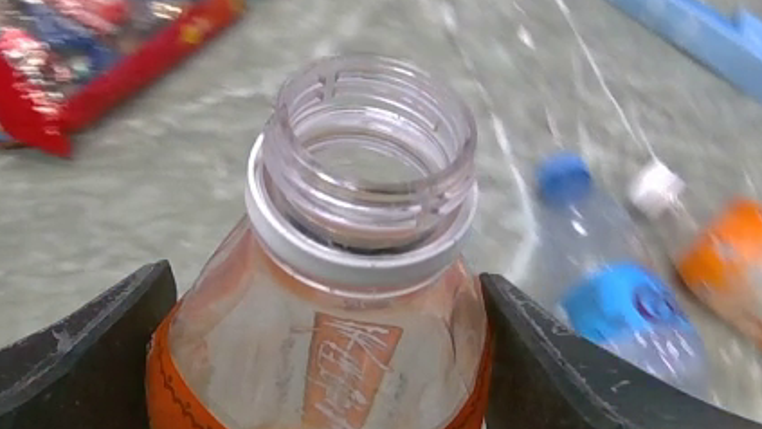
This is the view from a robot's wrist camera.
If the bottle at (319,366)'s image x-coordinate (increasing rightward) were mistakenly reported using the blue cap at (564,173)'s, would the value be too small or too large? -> too large
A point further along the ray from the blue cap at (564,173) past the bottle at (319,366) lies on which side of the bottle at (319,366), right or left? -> left
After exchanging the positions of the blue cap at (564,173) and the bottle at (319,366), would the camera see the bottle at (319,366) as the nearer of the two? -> no
